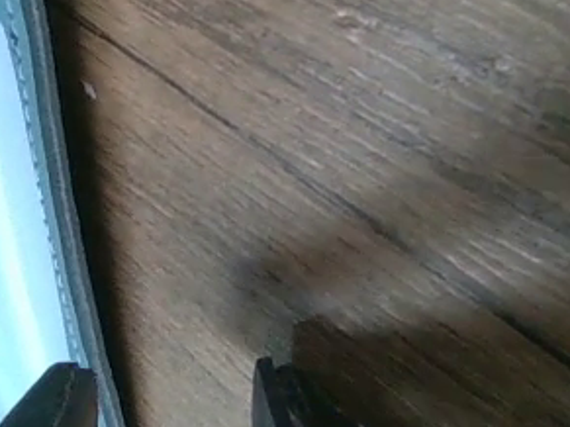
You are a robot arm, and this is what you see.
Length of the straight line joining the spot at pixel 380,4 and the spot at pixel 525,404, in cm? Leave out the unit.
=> 4.0
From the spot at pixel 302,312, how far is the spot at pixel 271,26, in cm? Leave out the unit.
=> 3.4
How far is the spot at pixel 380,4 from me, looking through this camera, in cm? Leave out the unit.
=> 6.9
